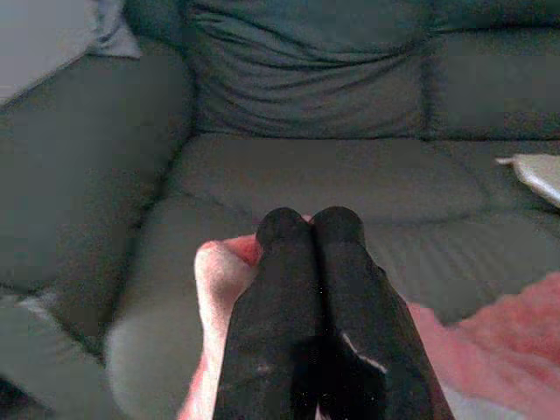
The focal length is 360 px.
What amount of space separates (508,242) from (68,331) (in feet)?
1.666

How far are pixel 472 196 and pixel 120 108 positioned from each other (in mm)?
540

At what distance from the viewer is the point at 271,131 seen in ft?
2.313

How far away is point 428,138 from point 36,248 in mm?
748

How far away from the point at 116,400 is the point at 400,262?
0.341 m

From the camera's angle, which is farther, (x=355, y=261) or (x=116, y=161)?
(x=116, y=161)

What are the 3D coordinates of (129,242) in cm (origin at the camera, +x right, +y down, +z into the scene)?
(-16.7, 3.6, 38.8)

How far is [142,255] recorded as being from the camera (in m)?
0.388

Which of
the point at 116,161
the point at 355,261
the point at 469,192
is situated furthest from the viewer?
the point at 469,192

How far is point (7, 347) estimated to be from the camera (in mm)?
332

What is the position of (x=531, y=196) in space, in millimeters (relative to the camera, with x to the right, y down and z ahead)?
(403, -22, 571)

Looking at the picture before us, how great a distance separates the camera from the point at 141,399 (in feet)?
1.117

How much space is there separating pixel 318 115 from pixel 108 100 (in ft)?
1.261

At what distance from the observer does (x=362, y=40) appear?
2.266ft

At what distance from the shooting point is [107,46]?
56.3cm

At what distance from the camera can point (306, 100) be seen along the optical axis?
69.3cm

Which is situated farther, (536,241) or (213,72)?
(213,72)

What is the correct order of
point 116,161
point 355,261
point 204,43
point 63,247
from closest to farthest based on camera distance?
point 355,261 < point 63,247 < point 116,161 < point 204,43

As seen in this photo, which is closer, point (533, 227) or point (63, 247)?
point (63, 247)

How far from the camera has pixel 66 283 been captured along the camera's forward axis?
30.2 cm

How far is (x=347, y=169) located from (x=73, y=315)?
0.453m

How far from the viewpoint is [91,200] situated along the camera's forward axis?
1.137 feet

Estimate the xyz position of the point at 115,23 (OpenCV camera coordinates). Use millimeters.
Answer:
(-282, -314, 591)
